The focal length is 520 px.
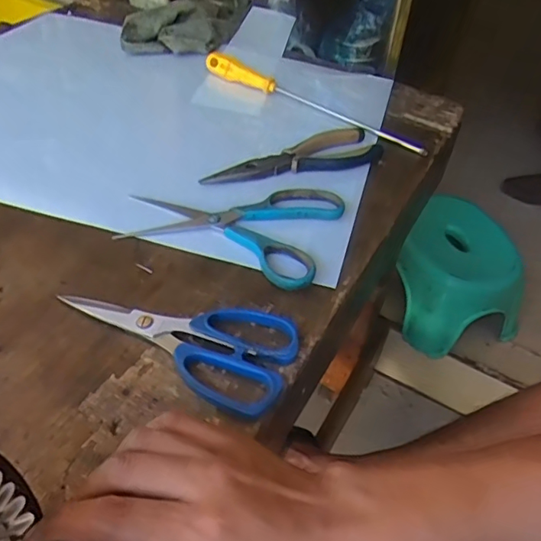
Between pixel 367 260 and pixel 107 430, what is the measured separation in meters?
0.25

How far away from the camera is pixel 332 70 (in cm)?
72.3

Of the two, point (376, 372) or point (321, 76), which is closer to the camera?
point (321, 76)

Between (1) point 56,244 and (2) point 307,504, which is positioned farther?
(1) point 56,244

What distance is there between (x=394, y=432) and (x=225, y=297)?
786 millimetres

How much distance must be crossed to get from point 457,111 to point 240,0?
2.129ft

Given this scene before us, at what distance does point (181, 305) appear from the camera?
0.41m

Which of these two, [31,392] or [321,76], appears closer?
[31,392]

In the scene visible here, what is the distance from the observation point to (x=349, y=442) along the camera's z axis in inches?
41.74

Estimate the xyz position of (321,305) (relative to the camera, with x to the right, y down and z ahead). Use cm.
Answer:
(4.0, 2.7, 41.0)

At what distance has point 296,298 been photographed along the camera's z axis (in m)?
0.41

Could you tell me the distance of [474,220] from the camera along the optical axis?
101.4cm

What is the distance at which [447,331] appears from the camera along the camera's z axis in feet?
3.17

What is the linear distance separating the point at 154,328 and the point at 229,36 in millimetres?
562

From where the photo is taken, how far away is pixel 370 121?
779 mm

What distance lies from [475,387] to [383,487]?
2.654 ft

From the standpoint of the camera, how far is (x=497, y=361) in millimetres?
991

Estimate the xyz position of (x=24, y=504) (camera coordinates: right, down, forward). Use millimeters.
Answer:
(-118, 113, 251)

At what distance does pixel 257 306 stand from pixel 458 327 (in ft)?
2.18

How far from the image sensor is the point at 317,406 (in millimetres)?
1115

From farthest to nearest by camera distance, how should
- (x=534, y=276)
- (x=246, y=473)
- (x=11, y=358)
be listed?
(x=534, y=276) > (x=11, y=358) > (x=246, y=473)

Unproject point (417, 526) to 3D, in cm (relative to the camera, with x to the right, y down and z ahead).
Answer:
(8.1, 14.1, 28.8)

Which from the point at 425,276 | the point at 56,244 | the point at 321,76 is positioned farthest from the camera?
the point at 425,276
